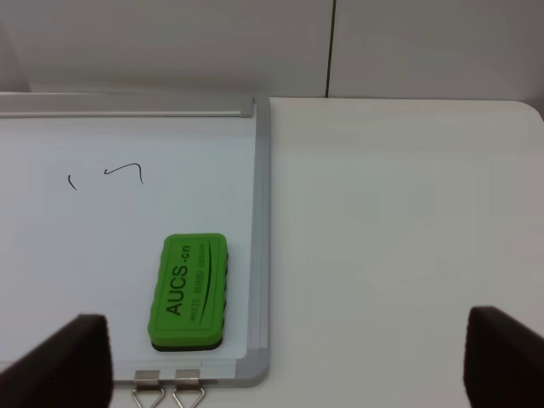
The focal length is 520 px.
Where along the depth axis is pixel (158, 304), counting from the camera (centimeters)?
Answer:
42 cm
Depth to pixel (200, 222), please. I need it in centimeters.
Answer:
50 cm
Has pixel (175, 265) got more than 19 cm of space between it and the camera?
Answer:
yes
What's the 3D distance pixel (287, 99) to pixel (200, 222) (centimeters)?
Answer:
22 cm
